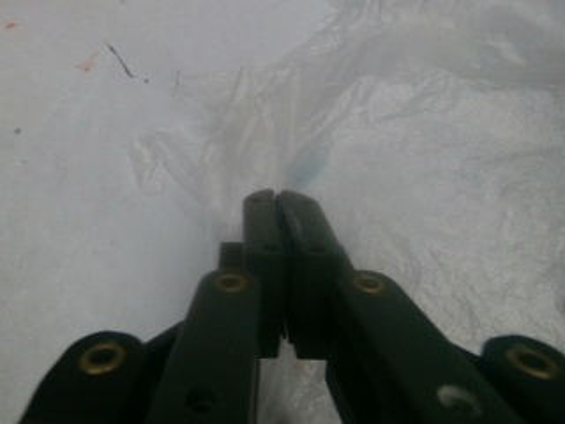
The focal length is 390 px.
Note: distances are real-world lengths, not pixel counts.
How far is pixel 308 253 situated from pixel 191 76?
10.0 cm

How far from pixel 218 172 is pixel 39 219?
57mm

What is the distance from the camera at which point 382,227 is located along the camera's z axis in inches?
4.00

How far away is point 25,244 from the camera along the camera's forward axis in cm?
10.6

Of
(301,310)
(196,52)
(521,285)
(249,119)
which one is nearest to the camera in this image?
(301,310)

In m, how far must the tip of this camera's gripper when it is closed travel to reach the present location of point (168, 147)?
0.049

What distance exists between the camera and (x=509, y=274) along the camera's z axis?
0.099 meters

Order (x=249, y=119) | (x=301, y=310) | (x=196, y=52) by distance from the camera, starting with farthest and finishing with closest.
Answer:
1. (x=196, y=52)
2. (x=249, y=119)
3. (x=301, y=310)

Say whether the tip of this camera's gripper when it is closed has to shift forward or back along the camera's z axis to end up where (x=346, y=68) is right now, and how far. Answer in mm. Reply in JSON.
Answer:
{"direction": "forward", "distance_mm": 34}

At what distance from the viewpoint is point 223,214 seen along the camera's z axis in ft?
0.336

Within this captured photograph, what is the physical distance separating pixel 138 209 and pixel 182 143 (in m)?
0.028

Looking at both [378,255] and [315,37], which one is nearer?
[378,255]

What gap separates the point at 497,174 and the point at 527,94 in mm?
46

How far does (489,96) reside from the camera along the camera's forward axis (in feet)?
0.462

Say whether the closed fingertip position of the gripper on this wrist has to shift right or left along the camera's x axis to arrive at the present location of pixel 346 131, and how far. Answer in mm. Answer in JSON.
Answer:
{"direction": "right", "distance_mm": 22}

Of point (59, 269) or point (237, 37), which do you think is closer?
point (59, 269)

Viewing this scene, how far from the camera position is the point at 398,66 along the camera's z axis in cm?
15.0

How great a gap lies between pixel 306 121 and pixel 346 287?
2.79 inches

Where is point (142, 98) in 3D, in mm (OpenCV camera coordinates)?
(-52, -42, 138)

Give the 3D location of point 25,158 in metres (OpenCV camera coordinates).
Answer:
(-0.086, -0.018, 0.120)

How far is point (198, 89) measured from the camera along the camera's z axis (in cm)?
14.2

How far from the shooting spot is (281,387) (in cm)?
8.2

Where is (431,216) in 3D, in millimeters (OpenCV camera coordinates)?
(39, 1, 105)

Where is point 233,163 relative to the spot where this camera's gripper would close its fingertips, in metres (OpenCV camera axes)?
(-0.013, -0.021, 0.000)

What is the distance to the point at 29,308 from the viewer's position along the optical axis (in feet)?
0.320

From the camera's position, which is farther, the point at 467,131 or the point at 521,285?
the point at 467,131
